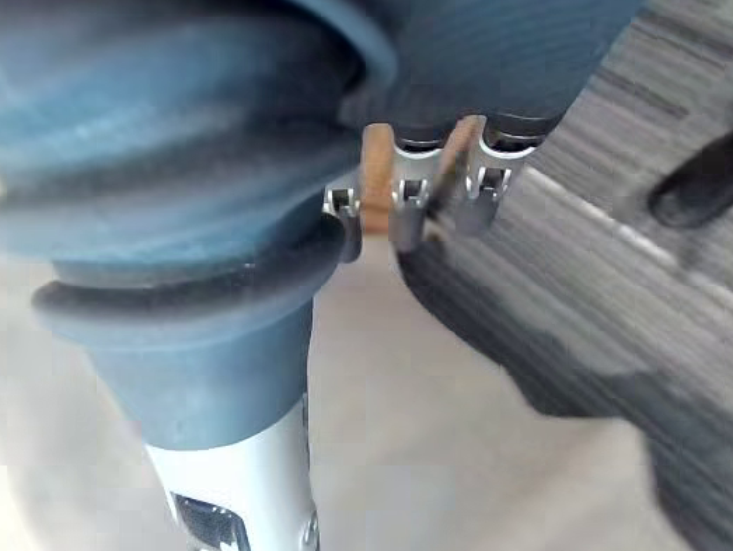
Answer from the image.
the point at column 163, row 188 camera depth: 2 inches
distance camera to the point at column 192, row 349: 2 inches
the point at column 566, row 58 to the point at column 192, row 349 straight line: 3 inches
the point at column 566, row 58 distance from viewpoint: 3 inches
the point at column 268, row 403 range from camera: 3 inches
